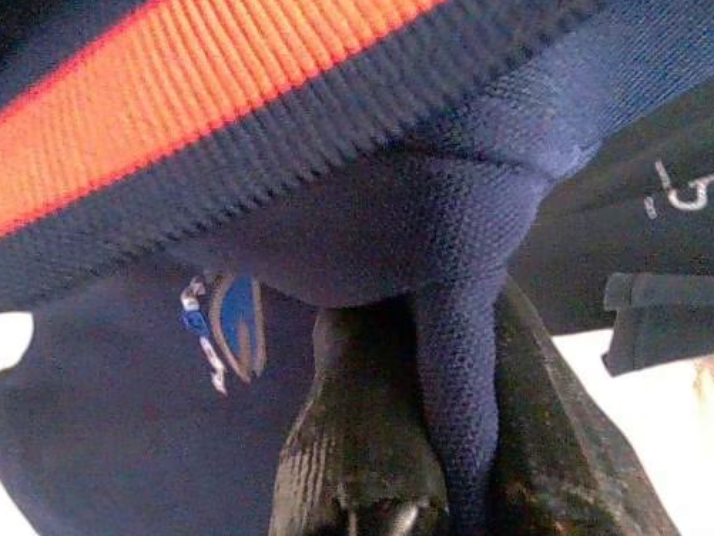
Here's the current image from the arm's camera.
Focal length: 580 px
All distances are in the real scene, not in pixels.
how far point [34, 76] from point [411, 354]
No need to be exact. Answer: Approximately 6cm.
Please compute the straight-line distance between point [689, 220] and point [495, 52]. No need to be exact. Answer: 49cm
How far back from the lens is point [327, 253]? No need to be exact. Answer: Approximately 7cm.
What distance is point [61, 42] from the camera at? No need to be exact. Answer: Roughly 7cm from the viewpoint.
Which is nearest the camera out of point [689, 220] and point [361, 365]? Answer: Point [361, 365] sits closer.
